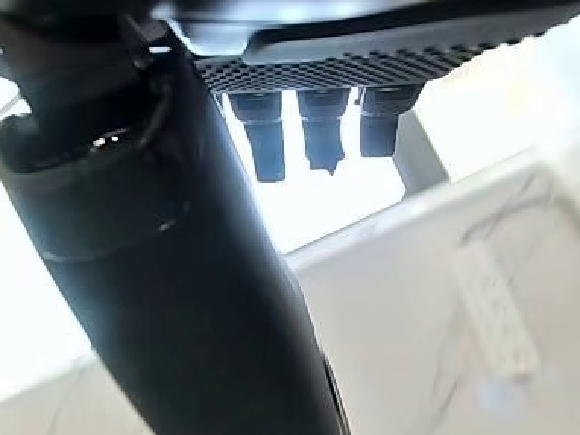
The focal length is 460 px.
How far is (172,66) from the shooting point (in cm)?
5.9

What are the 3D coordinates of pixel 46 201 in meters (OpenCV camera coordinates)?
(-0.031, -0.002, 0.057)

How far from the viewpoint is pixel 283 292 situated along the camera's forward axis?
7.6 cm

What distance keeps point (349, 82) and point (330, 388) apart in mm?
59

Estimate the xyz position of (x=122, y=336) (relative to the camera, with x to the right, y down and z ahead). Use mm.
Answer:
(-25, 18, 68)

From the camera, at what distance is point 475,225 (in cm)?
77.2

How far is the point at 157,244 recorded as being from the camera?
63 mm

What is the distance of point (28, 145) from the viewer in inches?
2.27

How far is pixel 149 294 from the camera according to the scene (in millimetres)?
66

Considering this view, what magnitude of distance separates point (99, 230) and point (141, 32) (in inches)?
1.02

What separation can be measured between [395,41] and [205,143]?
0.029 meters

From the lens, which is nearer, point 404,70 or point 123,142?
point 123,142

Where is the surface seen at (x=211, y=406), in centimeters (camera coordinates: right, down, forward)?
(-1.3, 3.1, 7.7)

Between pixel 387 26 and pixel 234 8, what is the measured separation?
2.0 centimetres

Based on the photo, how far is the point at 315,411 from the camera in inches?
3.36

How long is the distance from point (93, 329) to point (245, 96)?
0.238ft

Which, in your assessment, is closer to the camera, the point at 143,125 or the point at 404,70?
the point at 143,125

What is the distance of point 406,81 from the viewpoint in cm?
8.8

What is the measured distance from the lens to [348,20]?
0.181 ft

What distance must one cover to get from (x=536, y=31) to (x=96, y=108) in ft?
0.189

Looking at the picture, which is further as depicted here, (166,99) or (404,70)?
(404,70)
